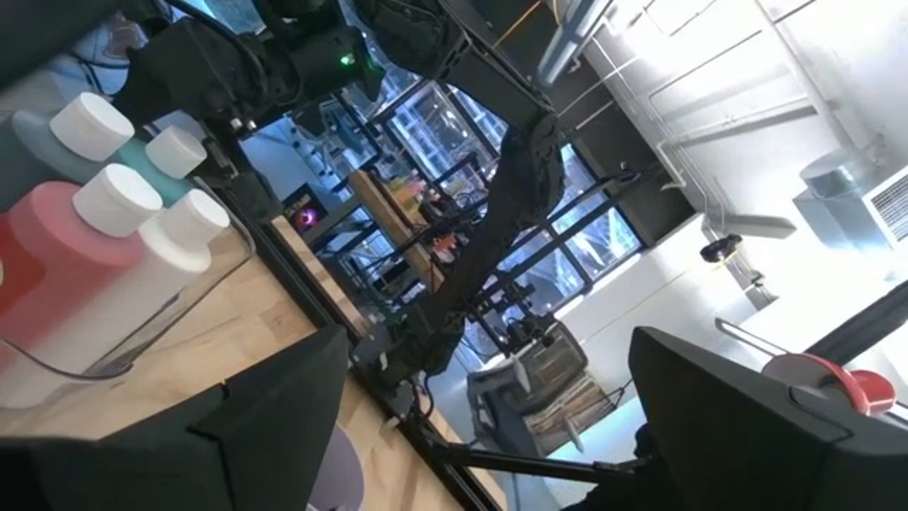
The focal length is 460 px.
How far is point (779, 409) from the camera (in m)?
0.067
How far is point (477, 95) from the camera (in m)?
0.424
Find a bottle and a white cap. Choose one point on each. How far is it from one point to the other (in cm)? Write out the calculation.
Bottle: pixel (58, 148), depth ≈ 22.2 cm
White cap: pixel (90, 125), depth ≈ 22.3 cm
Offset across the image ≈ 1.9 cm
Depth offset = 22.3 − 22.2 = 0.1 cm
Straight-line distance = √(offset across the image² + depth offset²) = √(1.9² + 0.1²) = 1.9 cm
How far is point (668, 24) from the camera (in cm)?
343.6
